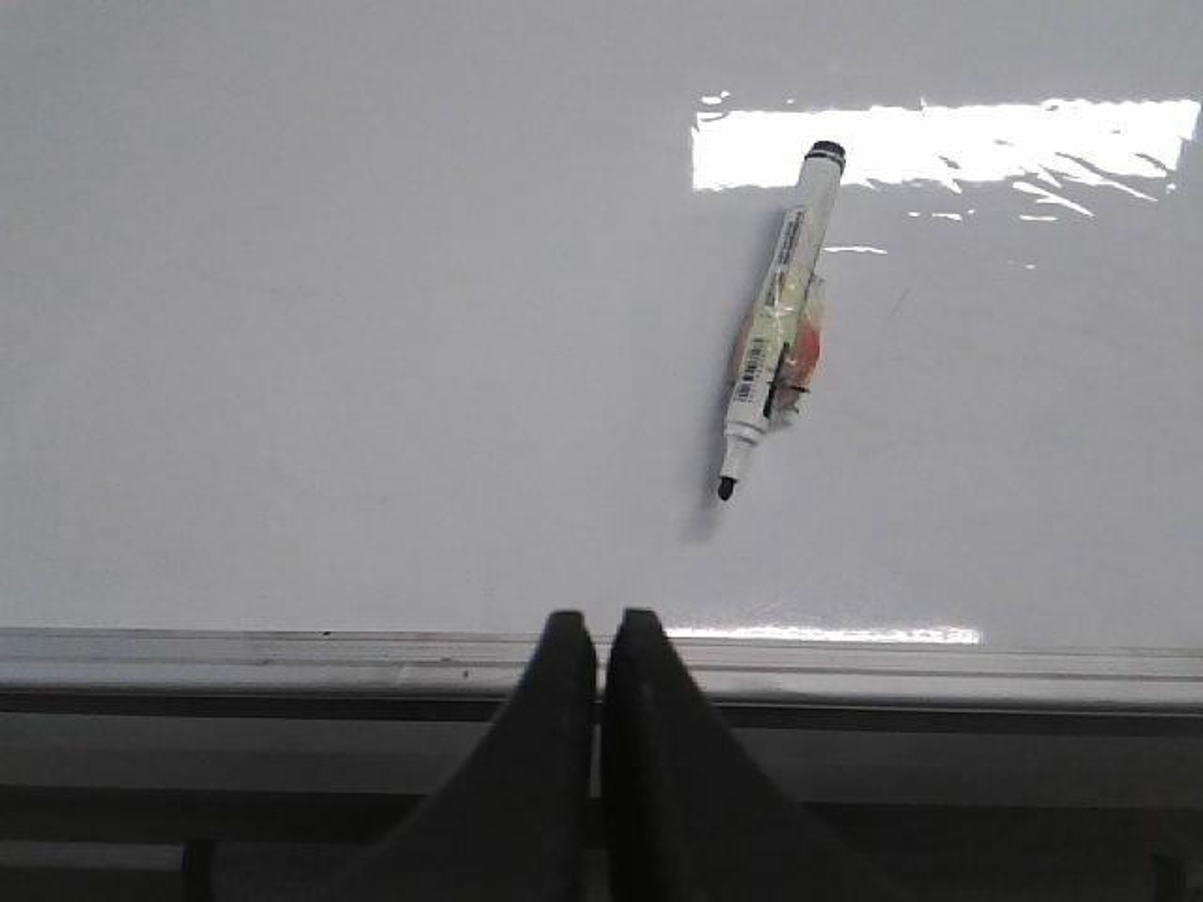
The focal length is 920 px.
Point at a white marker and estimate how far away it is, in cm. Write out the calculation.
Pixel: (775, 361)
Opposite edges: (758, 441), (827, 142)
Span in the image = √((827 − 758)² + (441 − 142)²) = 307 px
Physical span ≈ 11.5 cm
Depth = focal length × physical span ÷ span in the image = 920 × 11.5 ÷ 307 = 34.5 cm
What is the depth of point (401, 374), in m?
0.339
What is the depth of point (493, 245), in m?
0.354
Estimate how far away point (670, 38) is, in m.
0.380
